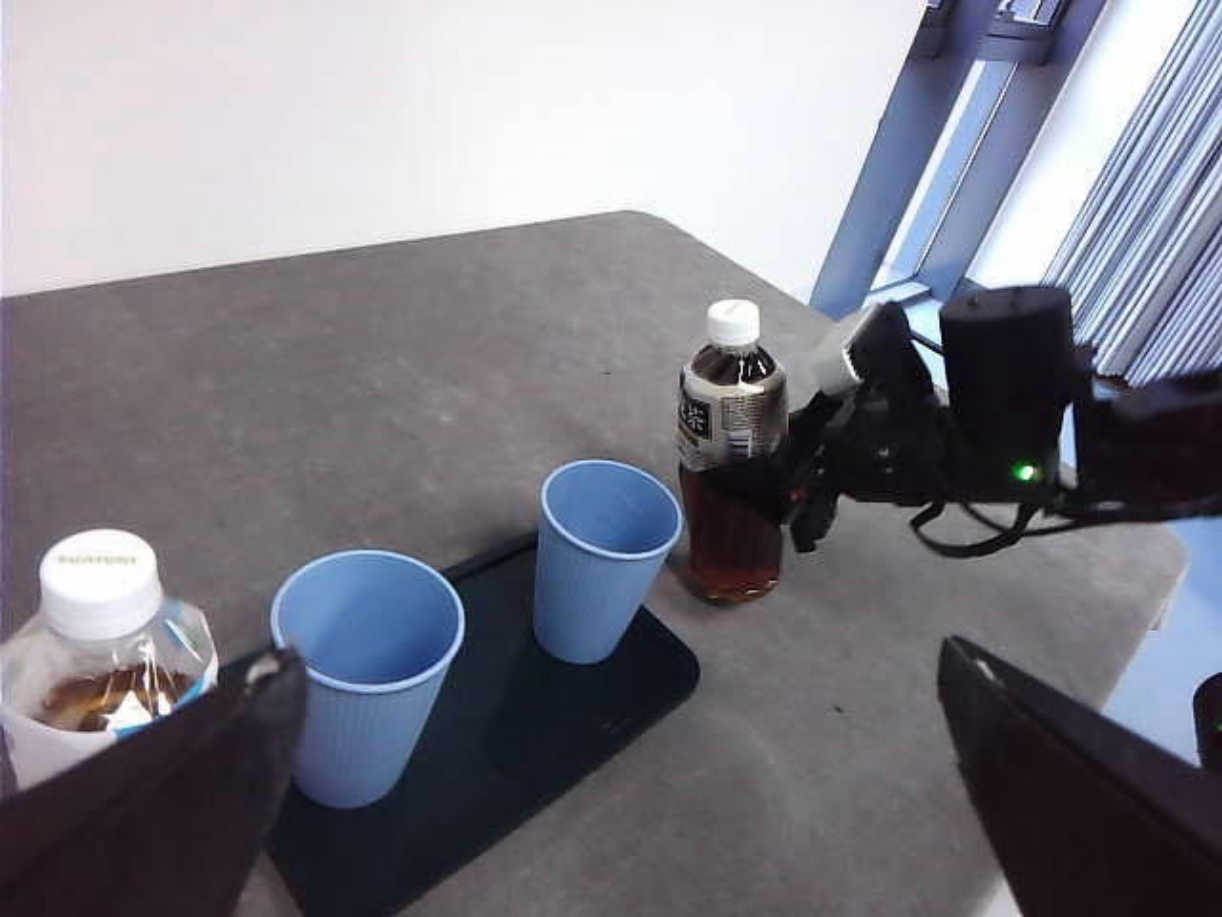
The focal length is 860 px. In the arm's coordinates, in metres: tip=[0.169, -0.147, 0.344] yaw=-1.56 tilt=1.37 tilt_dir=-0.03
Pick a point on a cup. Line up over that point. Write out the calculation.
Cup: at (371, 619)
Going straight down, the gripper lands: below the image
Gap right in the image ≈ -0.084 m
Gap up in the image ≈ 0.237 m
Image right, in the arm's axes = (cos(yaw), sin(yaw)) = (cos(-1.56), sin(-1.56)) = (0.011, -1.000)
Image up, in the arm's axes = (-sin(yaw), cos(yaw)) = (1.000, 0.011)
Move = gap right × image right + gap up × image up = -0.084 × (0.011, -1.000) + 0.237 × (1.000, 0.011) = (0.236, 0.087) m
Goal = tip + move = (0.169, -0.147) + (0.236, 0.087) = (0.405, -0.060) m
Length of the move = √(0.236² + 0.087²) = 0.252 m
Lined up already (within 0.02 m)? 0.252 ≥ 0.02, so no
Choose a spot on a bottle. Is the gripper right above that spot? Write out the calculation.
Bottle: at (732, 386)
Going straight down, the gripper lands: below the image
Gap right in the image ≈ 0.090 m
Gap up in the image ≈ 0.366 m
Image right, in the arm's axes = (cos(yaw), sin(yaw)) = (cos(-1.56), sin(-1.56)) = (0.011, -1.000)
Image up, in the arm's axes = (-sin(yaw), cos(yaw)) = (1.000, 0.011)
Move = gap right × image right + gap up × image up = 0.090 × (0.011, -1.000) + 0.366 × (1.000, 0.011) = (0.367, -0.086) m
Goal = tip + move = (0.169, -0.147) + (0.367, -0.086) = (0.536, -0.233) m
Length of the move = √(0.367² + (-0.086)²) = 0.377 m
Lined up (within 0.02 m)? 0.377 ≥ 0.02, so no
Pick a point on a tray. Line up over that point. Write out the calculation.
Tray: at (524, 725)
Going straight down, the gripper lands: below the image
Gap right in the image ≈ 0.002 m
Gap up in the image ≈ 0.252 m
Image right, in the arm's axes = (cos(yaw), sin(yaw)) = (cos(-1.56), sin(-1.56)) = (0.011, -1.000)
Image up, in the arm's axes = (-sin(yaw), cos(yaw)) = (1.000, 0.011)
Move = gap right × image right + gap up × image up = 0.002 × (0.011, -1.000) + 0.252 × (1.000, 0.011) = (0.252, 0.001) m
Goal = tip + move = (0.169, -0.147) + (0.252, 0.001) = (0.421, -0.146) m
Length of the move = √(0.252² + 0.001²) = 0.252 m
Lined up already (within 0.02 m)? 0.252 ≥ 0.02, so no
